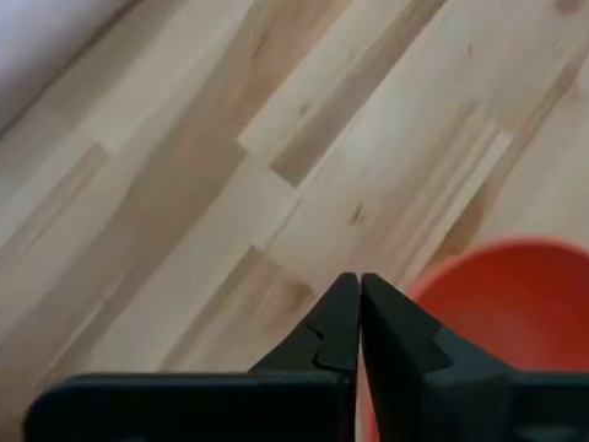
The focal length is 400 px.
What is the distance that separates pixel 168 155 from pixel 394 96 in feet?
0.454

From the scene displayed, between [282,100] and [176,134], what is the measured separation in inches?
2.52

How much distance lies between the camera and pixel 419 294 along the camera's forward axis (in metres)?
0.223

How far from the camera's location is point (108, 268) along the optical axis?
8.78 inches

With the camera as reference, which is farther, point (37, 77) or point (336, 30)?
point (336, 30)

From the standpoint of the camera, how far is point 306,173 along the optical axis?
9.24 inches

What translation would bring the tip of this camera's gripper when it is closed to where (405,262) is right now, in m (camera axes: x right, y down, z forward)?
(0.048, 0.005, 0.129)

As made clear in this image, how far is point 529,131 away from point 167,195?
0.230 m

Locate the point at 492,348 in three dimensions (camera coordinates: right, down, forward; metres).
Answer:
(0.123, 0.079, 0.235)

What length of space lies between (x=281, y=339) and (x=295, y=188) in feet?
0.286

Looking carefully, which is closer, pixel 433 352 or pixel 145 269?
pixel 433 352

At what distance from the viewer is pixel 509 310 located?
0.236m

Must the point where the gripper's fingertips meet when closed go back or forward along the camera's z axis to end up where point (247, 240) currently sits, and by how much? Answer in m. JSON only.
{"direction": "forward", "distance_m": 0.122}

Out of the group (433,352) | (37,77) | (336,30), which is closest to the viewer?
(433,352)

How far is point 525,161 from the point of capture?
247mm

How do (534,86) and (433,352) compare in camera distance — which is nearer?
(433,352)

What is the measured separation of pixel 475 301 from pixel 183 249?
0.176 m

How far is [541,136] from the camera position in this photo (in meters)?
0.249

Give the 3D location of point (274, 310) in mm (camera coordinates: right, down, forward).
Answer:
(-11, 51, 229)

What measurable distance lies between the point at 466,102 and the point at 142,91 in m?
0.195

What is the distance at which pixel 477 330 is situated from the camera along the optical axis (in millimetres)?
235

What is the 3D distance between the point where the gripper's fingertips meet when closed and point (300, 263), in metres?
0.125

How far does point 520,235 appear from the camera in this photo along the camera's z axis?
0.799ft

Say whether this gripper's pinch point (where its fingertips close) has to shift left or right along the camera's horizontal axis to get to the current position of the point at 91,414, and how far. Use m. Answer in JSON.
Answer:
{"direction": "left", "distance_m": 0.038}

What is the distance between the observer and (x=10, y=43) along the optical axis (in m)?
0.209

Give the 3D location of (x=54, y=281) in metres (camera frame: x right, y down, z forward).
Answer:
(-0.126, 0.032, 0.220)

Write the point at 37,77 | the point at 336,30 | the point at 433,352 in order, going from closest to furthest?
1. the point at 433,352
2. the point at 37,77
3. the point at 336,30
